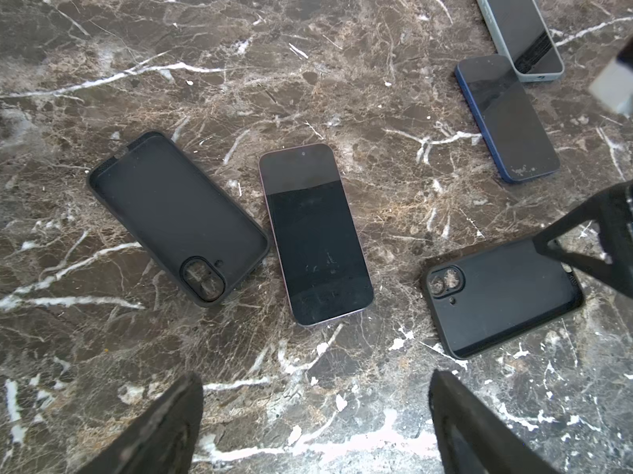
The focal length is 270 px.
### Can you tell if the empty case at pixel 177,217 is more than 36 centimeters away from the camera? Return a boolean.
false

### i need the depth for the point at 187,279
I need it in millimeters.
213 millimeters

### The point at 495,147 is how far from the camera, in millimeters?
280 millimeters

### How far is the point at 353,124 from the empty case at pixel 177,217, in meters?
0.187 meters

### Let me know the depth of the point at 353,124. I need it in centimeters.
27.4 centimeters

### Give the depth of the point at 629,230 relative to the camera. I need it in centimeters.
15.7 centimeters

